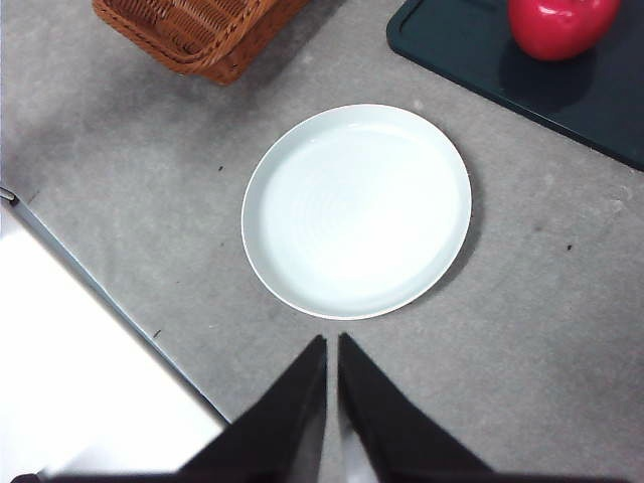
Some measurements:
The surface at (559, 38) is 4.5 centimetres above the tabletop.
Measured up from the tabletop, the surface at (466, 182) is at 1.5 centimetres.
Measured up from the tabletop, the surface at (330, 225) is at 0.0 centimetres.
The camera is 33.9 centimetres above the tabletop.
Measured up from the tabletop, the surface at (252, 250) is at 1.5 centimetres.
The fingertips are 21.7 centimetres off the tabletop.
